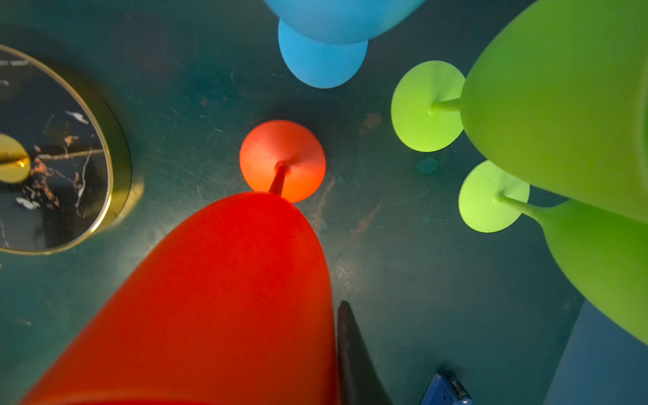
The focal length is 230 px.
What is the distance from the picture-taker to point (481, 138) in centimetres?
10.7

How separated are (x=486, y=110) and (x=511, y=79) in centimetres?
1.5

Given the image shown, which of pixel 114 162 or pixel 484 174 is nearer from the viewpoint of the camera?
pixel 114 162

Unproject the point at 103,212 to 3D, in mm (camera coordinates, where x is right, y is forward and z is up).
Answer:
(-187, 192, -21)

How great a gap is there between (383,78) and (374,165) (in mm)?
73

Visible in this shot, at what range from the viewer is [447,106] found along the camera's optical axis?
179 millimetres

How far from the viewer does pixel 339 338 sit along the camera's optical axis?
0.075m

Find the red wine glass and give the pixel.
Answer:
(217, 298)

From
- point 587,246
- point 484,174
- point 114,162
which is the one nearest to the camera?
point 587,246

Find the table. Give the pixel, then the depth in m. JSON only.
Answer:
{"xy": [402, 281], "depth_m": 0.249}

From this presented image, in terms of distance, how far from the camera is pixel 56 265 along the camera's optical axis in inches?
8.67

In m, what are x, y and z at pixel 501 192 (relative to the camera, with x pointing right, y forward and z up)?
(0.178, 0.230, -0.007)

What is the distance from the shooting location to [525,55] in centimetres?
8.0

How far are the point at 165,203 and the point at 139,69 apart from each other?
108 mm

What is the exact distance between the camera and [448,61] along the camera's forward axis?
7.93 inches

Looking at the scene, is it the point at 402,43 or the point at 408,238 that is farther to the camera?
the point at 408,238

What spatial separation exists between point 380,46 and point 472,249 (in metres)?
0.215

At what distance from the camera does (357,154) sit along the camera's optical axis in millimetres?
214

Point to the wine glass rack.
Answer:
(71,175)

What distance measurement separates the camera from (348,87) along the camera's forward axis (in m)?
0.201
